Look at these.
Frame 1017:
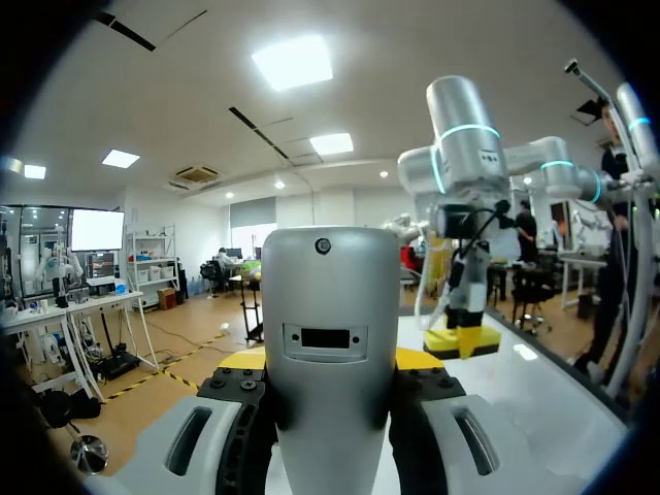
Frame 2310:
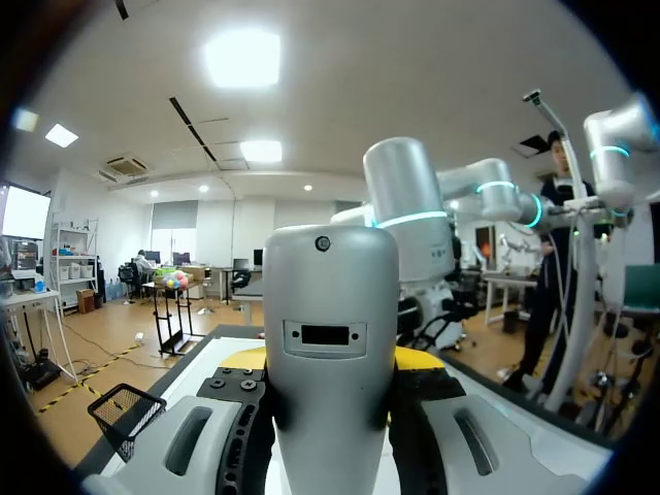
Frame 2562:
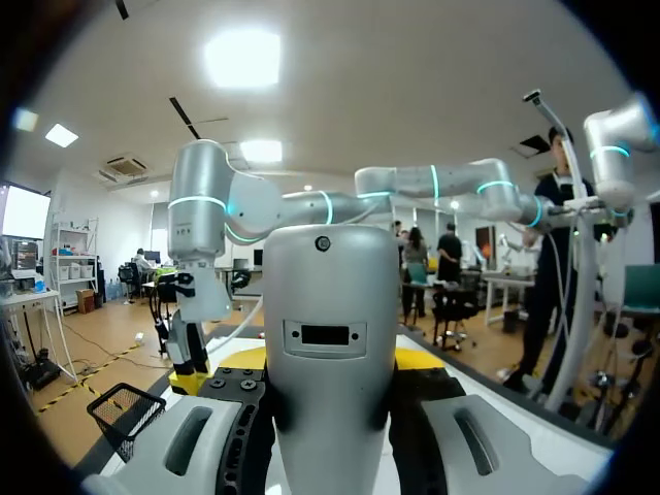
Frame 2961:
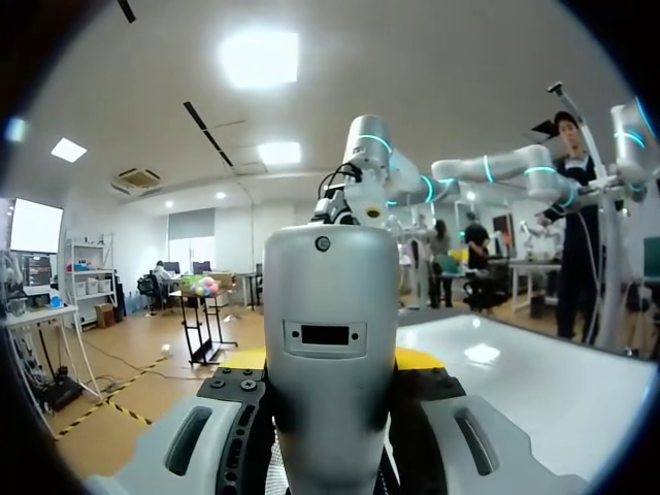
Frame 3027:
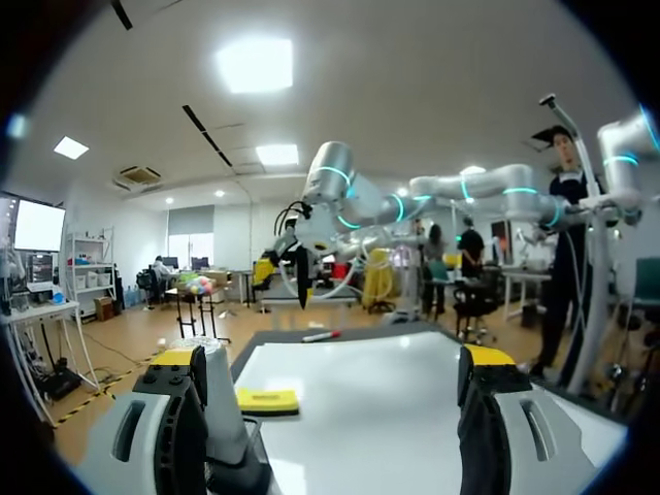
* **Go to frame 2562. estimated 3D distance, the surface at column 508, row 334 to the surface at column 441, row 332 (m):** 1.0
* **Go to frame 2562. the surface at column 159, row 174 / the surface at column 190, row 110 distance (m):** 2.3
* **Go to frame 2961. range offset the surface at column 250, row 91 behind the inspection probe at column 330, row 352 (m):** 1.5
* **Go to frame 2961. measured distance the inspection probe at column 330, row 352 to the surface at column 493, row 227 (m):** 5.7
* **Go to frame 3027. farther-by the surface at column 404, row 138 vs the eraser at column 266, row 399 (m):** 2.3
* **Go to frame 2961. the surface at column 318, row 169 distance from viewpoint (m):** 3.8
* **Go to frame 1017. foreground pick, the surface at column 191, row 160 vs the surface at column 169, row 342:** surface at column 169, row 342
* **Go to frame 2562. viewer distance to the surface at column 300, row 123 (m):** 2.3
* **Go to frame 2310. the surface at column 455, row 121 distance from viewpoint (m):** 2.0
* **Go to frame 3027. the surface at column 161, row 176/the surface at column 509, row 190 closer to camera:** surface at column 509, row 190
